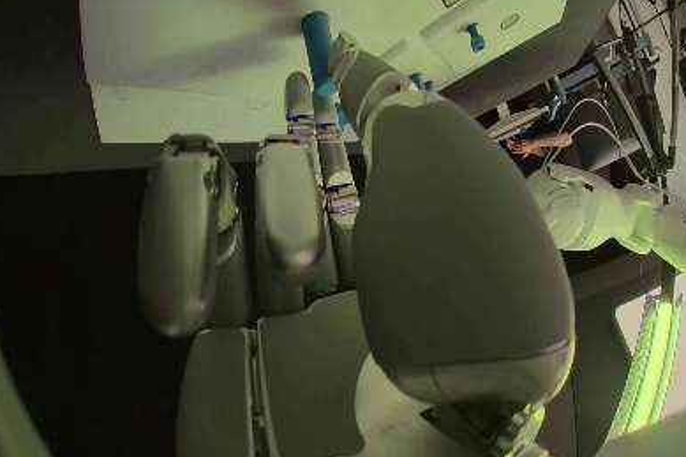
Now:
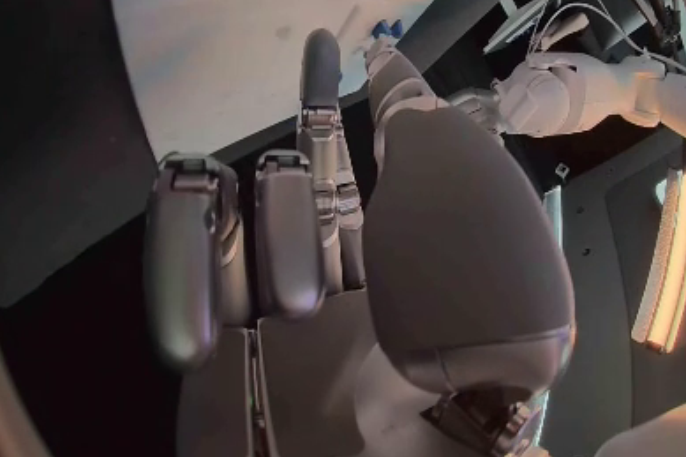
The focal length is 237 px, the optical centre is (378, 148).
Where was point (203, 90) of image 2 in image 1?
[182, 49]
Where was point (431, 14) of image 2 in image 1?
[453, 90]
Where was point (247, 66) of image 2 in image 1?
[252, 47]
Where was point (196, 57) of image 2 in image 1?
out of view
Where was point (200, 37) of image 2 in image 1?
out of view
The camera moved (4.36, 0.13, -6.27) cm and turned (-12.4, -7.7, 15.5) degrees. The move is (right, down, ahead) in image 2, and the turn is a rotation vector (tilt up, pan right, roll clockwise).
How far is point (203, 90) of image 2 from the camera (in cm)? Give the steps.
Match in image 1: (182, 49)
Lens distortion: too large to triangulate
Estimated depth: about 17.9 cm
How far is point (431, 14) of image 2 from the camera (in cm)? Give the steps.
Match in image 1: (453, 90)
Lens distortion: too large to triangulate
Estimated depth: about 40.3 cm
